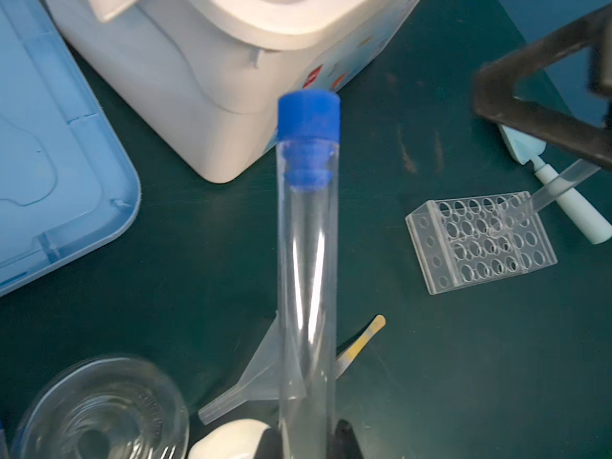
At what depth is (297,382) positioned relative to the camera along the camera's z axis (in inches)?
3.49

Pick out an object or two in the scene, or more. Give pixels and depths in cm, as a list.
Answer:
- blue cap (309, 117): 8.5 cm

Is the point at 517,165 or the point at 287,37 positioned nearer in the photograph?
the point at 287,37

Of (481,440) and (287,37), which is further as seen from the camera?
(481,440)

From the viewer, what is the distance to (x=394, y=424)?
0.272 m

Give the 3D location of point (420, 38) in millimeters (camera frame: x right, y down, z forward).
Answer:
(143, -220, 438)

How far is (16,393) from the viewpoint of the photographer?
7.85 inches

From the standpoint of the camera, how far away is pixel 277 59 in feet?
0.521

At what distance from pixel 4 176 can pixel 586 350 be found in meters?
0.533

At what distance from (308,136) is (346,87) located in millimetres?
307

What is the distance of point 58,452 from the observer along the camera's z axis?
0.520ft

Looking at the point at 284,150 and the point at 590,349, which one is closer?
the point at 284,150

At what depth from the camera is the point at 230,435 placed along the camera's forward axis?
0.705ft

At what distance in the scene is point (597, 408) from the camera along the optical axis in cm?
35.0

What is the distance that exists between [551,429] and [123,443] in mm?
357

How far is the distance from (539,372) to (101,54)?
44.9 centimetres

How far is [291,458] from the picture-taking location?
86 millimetres

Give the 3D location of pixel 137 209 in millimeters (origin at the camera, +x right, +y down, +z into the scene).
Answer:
(-117, -12, 242)
